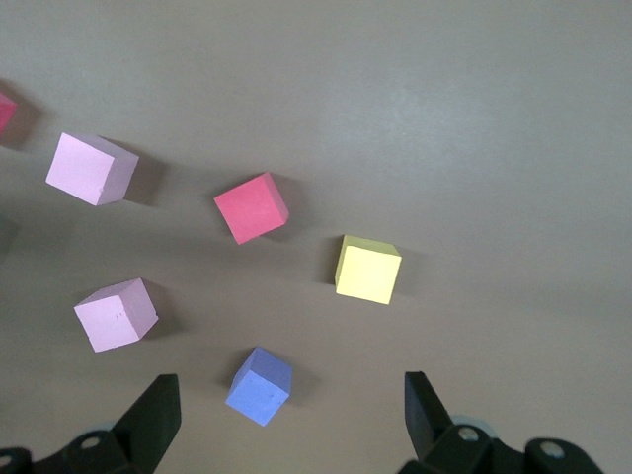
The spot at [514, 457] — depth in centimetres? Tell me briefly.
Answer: Estimated at 10.1 cm.
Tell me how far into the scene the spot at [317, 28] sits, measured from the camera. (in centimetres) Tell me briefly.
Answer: About 43.1 cm.
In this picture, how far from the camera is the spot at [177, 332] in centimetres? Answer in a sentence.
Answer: The camera is 52.2 cm from the spot at [177, 332].
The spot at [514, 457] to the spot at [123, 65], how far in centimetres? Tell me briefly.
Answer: 51.5 cm
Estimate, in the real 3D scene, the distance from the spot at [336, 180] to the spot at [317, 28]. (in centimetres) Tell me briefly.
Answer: Approximately 17.3 cm.
